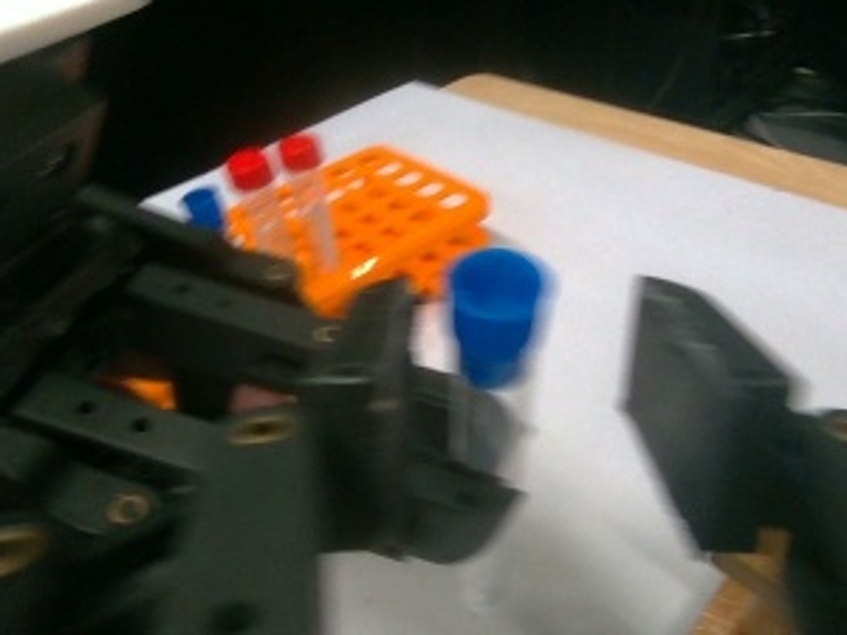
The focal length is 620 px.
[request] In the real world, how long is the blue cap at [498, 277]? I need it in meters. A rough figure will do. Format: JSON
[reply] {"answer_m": 0.02}
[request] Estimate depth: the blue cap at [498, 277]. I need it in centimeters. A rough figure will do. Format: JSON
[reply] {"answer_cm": 10}
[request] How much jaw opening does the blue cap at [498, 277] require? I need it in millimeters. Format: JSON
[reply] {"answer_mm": 13}
